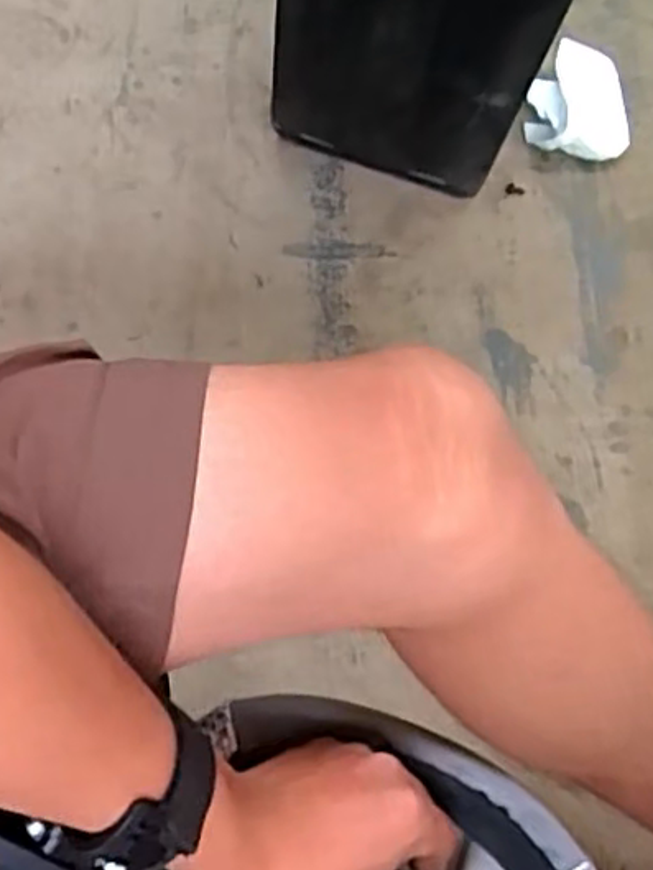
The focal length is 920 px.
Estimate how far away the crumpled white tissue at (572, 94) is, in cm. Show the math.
Opposite edges: (577, 41), (577, 160)
Physical size: about 10.5 cm
Apparent size = 160 - 41 = 119 px
Distance = focal length * physical size / apparent size = 920 * 10.5 / 119 = 81.2 cm
